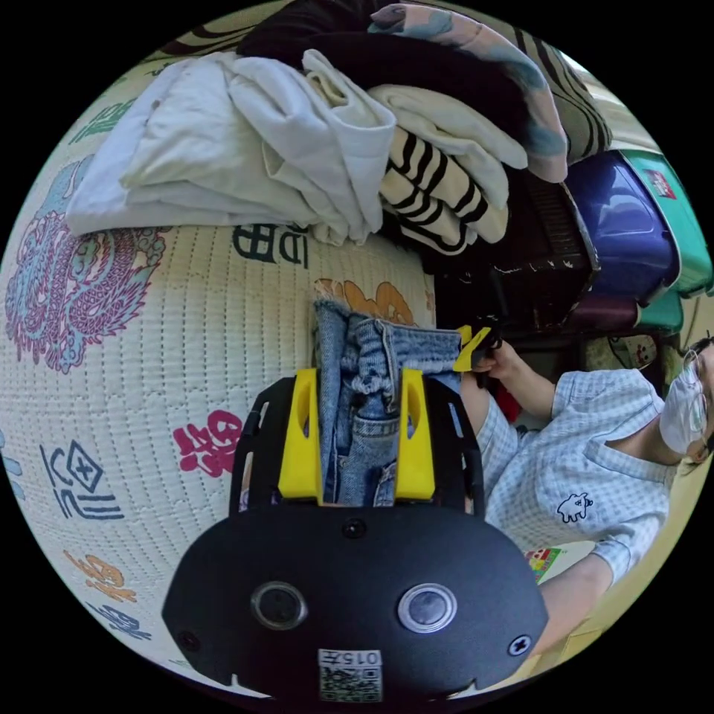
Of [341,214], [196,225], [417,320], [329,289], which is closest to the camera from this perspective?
[196,225]

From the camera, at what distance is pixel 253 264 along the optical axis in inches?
5.99

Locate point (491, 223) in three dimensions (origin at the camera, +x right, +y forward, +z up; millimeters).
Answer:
(160, 190, 172)

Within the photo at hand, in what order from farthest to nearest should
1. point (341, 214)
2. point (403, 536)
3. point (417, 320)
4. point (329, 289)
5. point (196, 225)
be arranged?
point (417, 320), point (329, 289), point (341, 214), point (196, 225), point (403, 536)

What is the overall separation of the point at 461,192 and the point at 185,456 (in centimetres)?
34.2

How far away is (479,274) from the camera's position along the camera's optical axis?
50.1 centimetres

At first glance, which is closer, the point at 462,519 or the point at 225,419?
the point at 462,519

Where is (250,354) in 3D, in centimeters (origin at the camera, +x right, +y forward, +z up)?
(-8.7, 15.0, 0.8)

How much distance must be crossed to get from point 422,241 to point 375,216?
0.096 meters

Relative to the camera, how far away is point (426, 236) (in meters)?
0.234

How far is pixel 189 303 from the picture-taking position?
4.53 inches

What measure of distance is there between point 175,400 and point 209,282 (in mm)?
89

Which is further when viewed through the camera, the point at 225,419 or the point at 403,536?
the point at 225,419

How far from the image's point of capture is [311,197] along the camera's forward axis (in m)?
0.123

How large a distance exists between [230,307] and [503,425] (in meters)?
0.574

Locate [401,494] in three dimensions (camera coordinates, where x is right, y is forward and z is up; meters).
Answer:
(0.014, 0.061, -0.044)

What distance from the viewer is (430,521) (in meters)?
0.046

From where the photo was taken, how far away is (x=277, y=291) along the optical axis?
168mm

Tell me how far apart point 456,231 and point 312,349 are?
8.79 inches

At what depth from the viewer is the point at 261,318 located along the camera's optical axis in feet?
0.516

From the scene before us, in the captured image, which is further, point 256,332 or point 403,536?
point 256,332

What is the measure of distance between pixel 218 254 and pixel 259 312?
6.1cm

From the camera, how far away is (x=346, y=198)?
0.425ft
